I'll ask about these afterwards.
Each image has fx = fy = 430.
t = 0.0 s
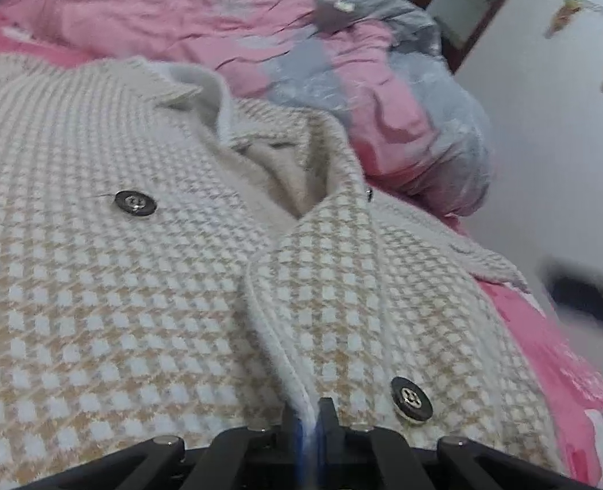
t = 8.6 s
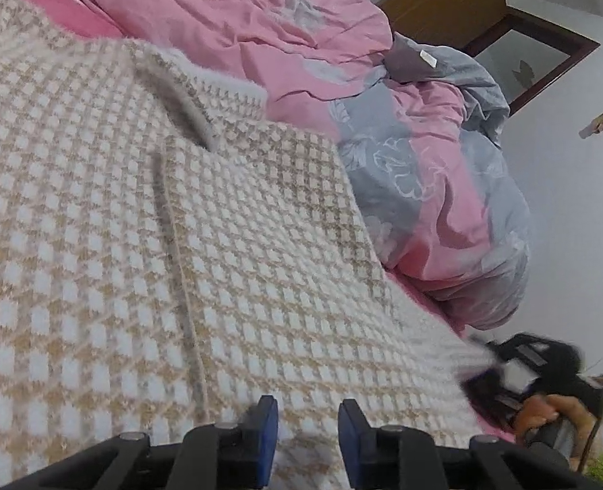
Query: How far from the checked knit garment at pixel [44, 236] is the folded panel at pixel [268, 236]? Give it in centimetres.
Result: 14.0
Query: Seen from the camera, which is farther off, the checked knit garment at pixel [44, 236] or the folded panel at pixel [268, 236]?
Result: folded panel
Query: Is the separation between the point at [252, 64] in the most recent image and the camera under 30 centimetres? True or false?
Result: false
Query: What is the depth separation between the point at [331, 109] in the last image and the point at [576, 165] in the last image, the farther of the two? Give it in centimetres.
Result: 108.8
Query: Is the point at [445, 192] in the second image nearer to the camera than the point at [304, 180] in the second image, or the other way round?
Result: point at [304, 180] in the second image
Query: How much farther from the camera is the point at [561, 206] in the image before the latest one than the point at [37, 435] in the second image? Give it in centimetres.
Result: 141.3
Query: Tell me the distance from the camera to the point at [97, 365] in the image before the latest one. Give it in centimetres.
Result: 13.7
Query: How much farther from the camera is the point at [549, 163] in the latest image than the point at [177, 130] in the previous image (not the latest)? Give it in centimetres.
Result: 131.1
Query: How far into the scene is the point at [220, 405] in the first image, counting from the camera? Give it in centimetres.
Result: 15.2
